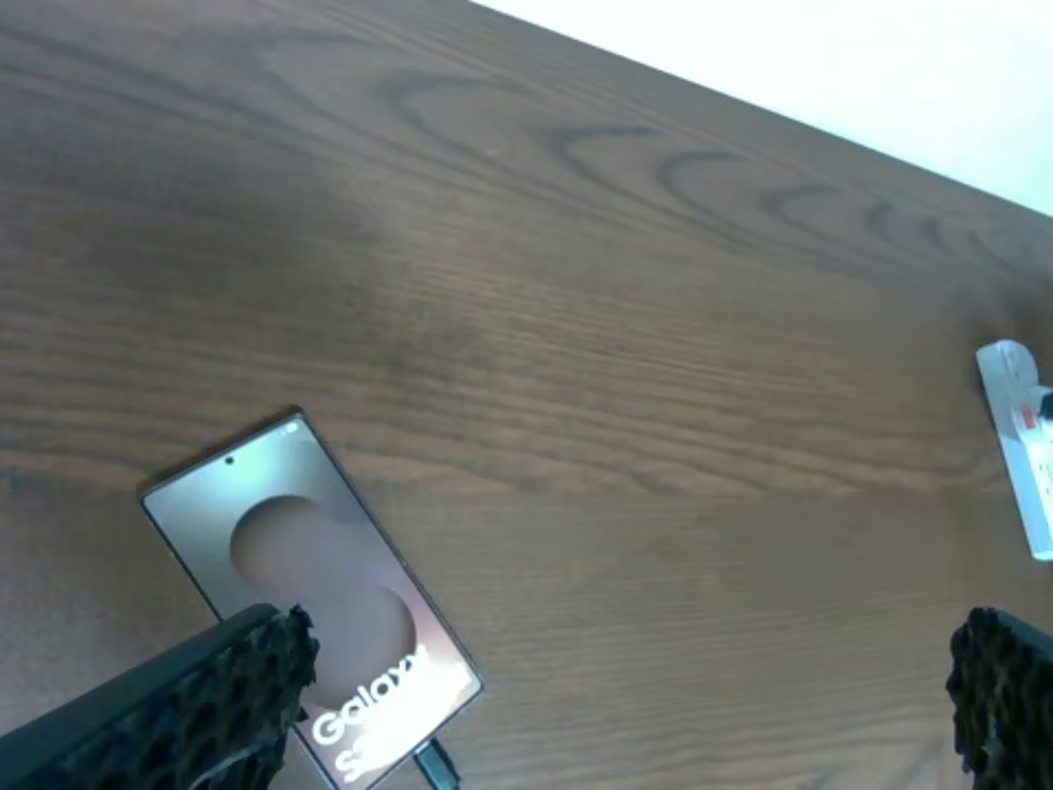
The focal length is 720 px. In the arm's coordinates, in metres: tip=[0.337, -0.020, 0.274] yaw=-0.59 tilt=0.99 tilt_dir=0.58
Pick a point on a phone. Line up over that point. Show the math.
Phone: at (279, 540)
Spot straight below the gripper: (307, 690)
Error right in the picture ≈ -0.024 m
Error up in the picture ≈ 0.062 m
Picture right, in the arm's axes = (cos(yaw), sin(yaw)) = (cos(-0.59), sin(-0.59)) = (0.831, -0.556)
Picture up, in the arm's axes = (-sin(yaw), cos(yaw)) = (0.556, 0.831)
Move = error right × picture right + error up × picture up = -0.024 × (0.831, -0.556) + 0.062 × (0.556, 0.831) = (0.015, 0.065) m
Target = tip + move = (0.337, -0.020) + (0.015, 0.065) = (0.352, 0.045) m
Length of the move = √(0.015² + 0.065²) = 0.067 m
Lined up before moving (within 0.02 m)? 0.067 ≥ 0.02, so no
